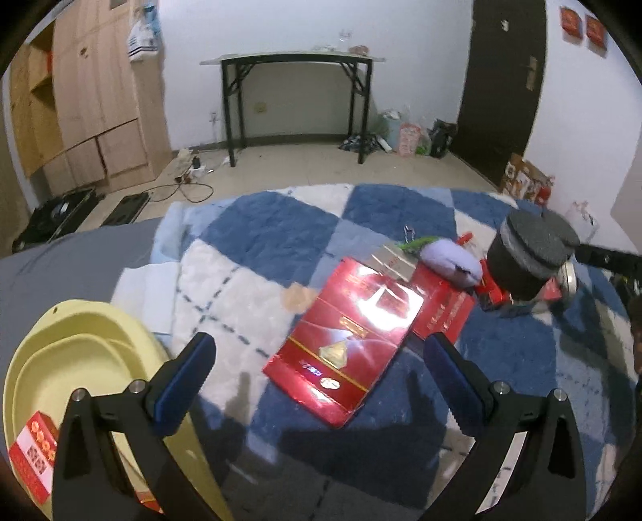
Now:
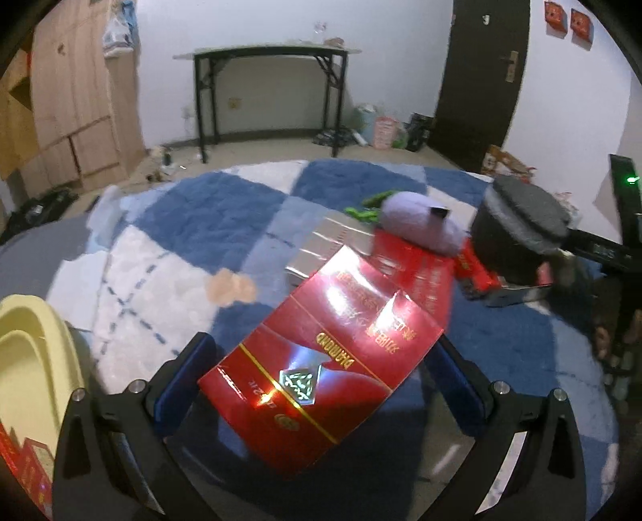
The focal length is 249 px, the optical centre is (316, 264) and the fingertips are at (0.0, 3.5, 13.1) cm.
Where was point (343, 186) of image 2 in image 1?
[384, 211]
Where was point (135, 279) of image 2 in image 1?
[211, 289]
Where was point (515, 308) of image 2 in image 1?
[522, 318]
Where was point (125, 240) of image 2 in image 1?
[194, 253]
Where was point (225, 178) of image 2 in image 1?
[282, 199]
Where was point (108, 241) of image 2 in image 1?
[176, 252]
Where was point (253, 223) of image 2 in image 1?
[315, 243]
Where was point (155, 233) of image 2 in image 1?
[224, 248]
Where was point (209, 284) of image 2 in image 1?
[283, 295]
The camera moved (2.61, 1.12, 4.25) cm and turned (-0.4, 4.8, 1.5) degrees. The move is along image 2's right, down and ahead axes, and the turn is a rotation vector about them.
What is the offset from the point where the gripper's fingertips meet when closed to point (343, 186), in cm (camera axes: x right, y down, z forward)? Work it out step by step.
Same point in image 1: (384, 211)
Lens distortion: small
With the camera's turn undone = (384, 211) rotated by (0.4, -4.8, -1.5) degrees = (361, 209)
Parallax in y = 209 − 186 = 23 px
Pixels from centre = 209 − 264 = -55 px
Depth = (focal length × move down − pixels from centre × move ahead) ÷ parallax = (249 × 1.12 − (-55) × 4.25) ÷ 23 = (278.88 − (-233.75)) ÷ 23 = 512.63 ÷ 23 = 22.3 cm
Right of the camera ≈ 2.5 cm
Down from the camera ≈ -7.2 cm
From the fingertips = (right, down, depth) − fingertips = (2.5, -7.2, 22.3) − (0.0, 3.5, 13.1) = (2.5, -10.7, 9.2) cm
Would closing now pinch that exact spot? no
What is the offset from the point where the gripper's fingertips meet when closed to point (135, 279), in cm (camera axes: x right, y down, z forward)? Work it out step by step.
Same point in image 1: (211, 289)
Lens distortion: too large to triangulate
Depth by eye ≈ 13.9 cm
Right of the camera ≈ -12.7 cm
Down from the camera ≈ 1.1 cm
From the fingertips = (right, down, depth) − fingertips = (-12.7, 1.1, 13.9) − (0.0, 3.5, 13.1) = (-12.7, -2.4, 0.8) cm
Would closing now pinch that exact spot? no
